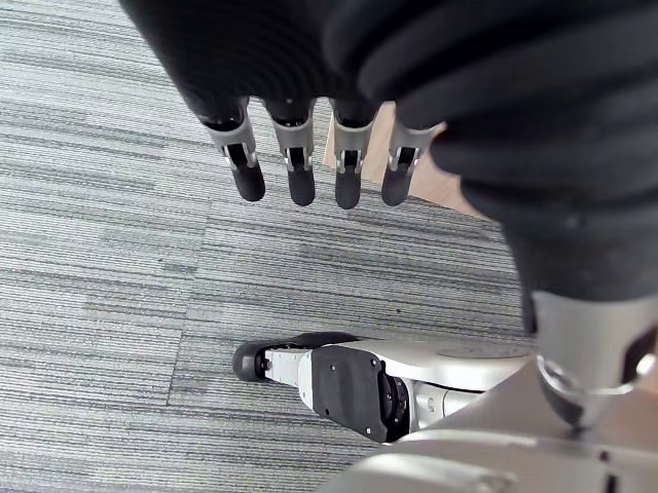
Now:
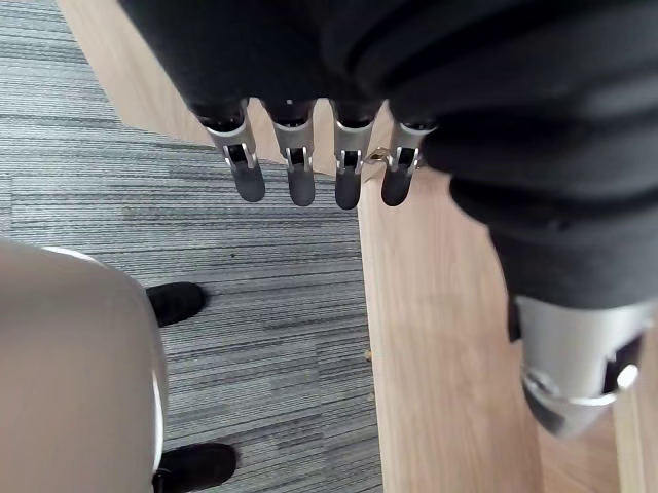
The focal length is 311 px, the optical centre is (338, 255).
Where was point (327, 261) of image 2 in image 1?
[504, 338]
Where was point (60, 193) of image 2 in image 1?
[248, 222]
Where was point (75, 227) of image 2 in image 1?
[255, 257]
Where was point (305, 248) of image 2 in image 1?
[479, 317]
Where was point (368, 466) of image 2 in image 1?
out of view
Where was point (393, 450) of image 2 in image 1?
out of view
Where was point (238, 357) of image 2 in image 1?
hidden
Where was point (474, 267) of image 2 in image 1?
out of view
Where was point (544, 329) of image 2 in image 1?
on the gripper
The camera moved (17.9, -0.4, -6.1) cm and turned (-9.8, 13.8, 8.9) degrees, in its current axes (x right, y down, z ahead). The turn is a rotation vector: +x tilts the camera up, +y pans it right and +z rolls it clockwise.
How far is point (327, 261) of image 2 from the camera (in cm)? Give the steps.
Match in image 1: (504, 338)
Lens distortion: small
Corrected for the turn = (504, 338) rotated by (9.8, -13.8, -8.9) degrees = (420, 260)
Shift in x = 420 − 327 = 93 px
Pixels from centre = 420 − 338 = 82 px
Depth = (focal length × move right − pixels from centre × move ahead) ÷ shift = (311 × 17.9 − 82 × (-6.1)) ÷ 93 = (5566.9 − (-500.2)) ÷ 93 = 6067.1 ÷ 93 = 65.2 cm
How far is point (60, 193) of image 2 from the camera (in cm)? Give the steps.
Match in image 1: (248, 222)
Lens distortion: small
Corrected for the turn = (248, 222) rotated by (9.8, -13.8, -8.9) degrees = (145, 183)
Shift in x = 145 − 60 = 85 px
Pixels from centre = 145 − 338 = -193 px
Depth = (focal length × move right − pixels from centre × move ahead) ÷ shift = (311 × 17.9 − (-193) × (-6.1)) ÷ 85 = (5566.9 − 1177.3) ÷ 85 = 4389.6 ÷ 85 = 51.6 cm
